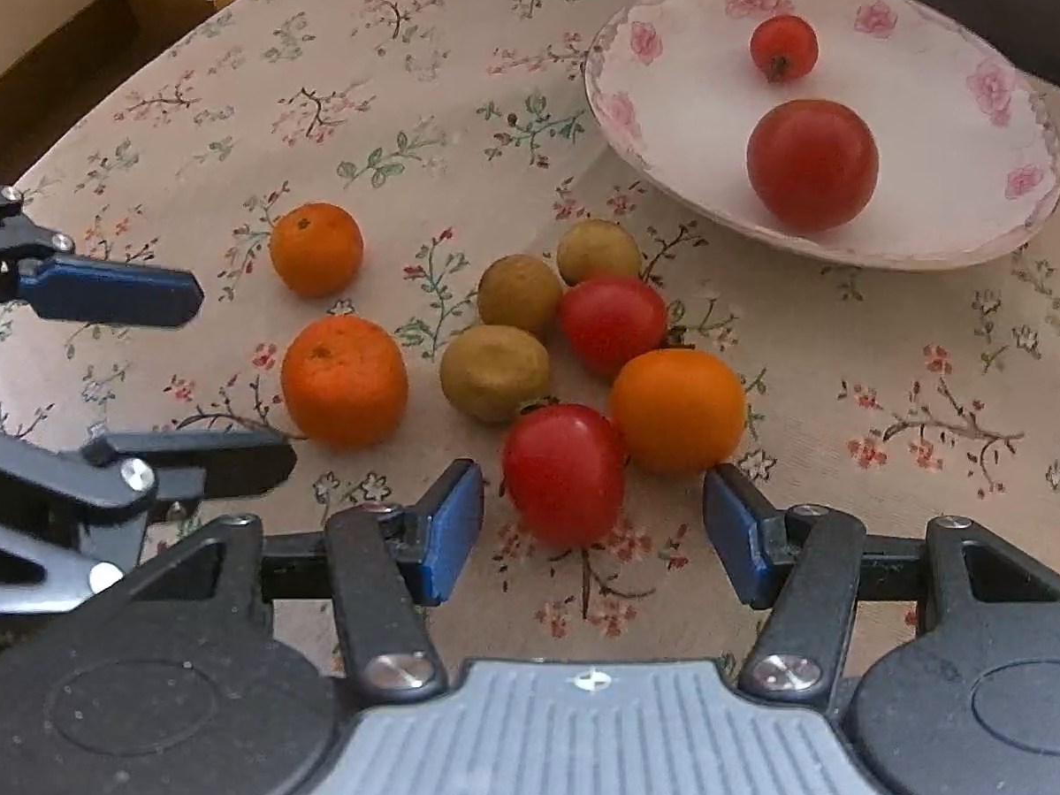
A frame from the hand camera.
Quick one: is the red tomato at x=563, y=457 under 60 mm wide? Answer yes or no.
Yes.
The red tomato at x=563, y=457 — depth?
149 mm.
Do you think the plate or the tan fruit at x=494, y=370 is closer to the camera?
The tan fruit.
